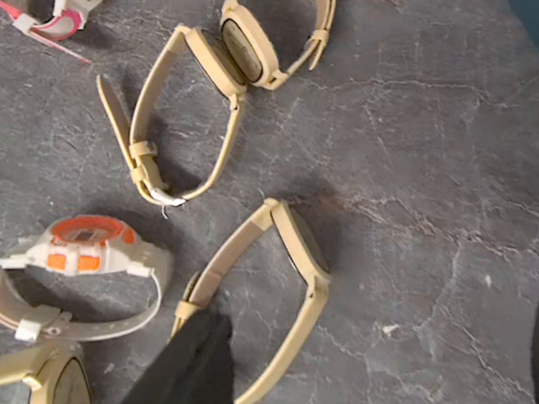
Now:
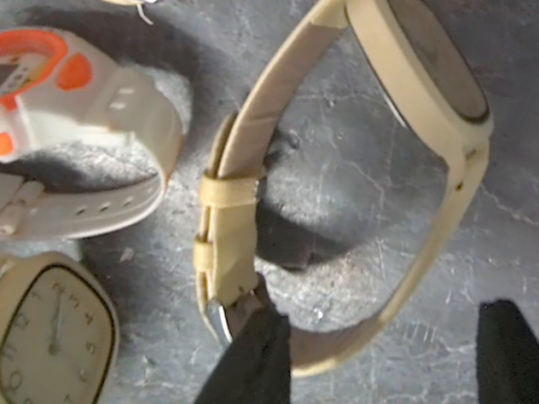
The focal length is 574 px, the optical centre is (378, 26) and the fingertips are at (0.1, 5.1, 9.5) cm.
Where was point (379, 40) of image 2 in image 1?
[285, 228]
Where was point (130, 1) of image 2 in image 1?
[163, 204]
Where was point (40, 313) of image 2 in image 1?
[67, 383]
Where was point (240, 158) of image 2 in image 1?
[201, 295]
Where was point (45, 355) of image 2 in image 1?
out of view
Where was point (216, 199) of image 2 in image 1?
[185, 314]
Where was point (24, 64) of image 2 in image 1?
[101, 231]
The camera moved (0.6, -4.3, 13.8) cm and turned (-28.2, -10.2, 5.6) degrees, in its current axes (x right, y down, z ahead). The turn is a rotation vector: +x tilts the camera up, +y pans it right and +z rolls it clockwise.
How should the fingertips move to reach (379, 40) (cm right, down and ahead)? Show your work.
Same point in image 1: (285, 228)
Lens distortion: small, but non-square pixels can throw off triangulation
Estimated depth ≈ 9.3 cm
Right of the camera = (x - centre x) · depth / focal length = (379 - 378) · 9.3 / 574 = 0.0 cm
Down from the camera = (y - centre y) · depth / focal length = (40 - 26) · 9.3 / 574 = 0.2 cm
From the fingertips = (right, down, depth) - fingertips = (0.0, 0.2, 9.3) - (0.1, 5.1, 9.5) = (-0.1, -4.9, -0.2) cm
If I closed now, would that point be between the fingertips? no
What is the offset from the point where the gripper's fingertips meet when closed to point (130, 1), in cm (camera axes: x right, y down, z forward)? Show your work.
Same point in image 1: (163, 204)
Lens distortion: small
With the camera's turn undone = (163, 204) rotated by (28.2, 10.2, -5.6) degrees = (283, -73)
Parallax in x = 283 - 130 = 153 px
Pixels from centre = 283 - 378 = -95 px
Depth = (focal length · move right - pixels from centre · move ahead) / parallax = (574 · 0.6 - (-95) · 13.8) / 153 = (344.4 - (-1311)) / 153 = 1655.4 / 153 = 10.8 cm
Right of the camera = (x - centre x) · depth / focal length = (130 - 378) · 10.8 / 574 = -4.7 cm
Down from the camera = (y - centre y) · depth / focal length = (1 - 26) · 10.8 / 574 = -0.5 cm
From the fingertips = (right, down, depth) - fingertips = (-4.7, -0.5, 10.8) - (0.1, 5.1, 9.5) = (-4.8, -5.6, 1.3) cm
If I closed now, would that point be between the fingertips? no
